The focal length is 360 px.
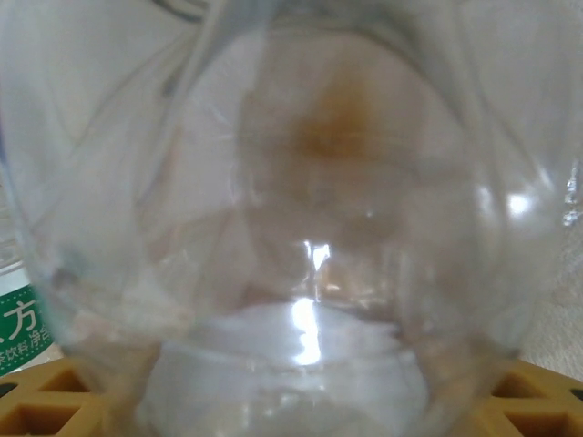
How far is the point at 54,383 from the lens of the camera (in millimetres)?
65

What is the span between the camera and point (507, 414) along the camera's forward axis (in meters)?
0.06

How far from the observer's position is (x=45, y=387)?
0.06 meters

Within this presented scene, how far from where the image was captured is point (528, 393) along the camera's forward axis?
0.06 meters

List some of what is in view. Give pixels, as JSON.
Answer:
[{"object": "clear bottle", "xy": [301, 228]}]

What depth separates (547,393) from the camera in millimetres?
61

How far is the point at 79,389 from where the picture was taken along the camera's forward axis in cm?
7.0

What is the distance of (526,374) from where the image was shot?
0.07 meters

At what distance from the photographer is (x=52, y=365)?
2.81 inches
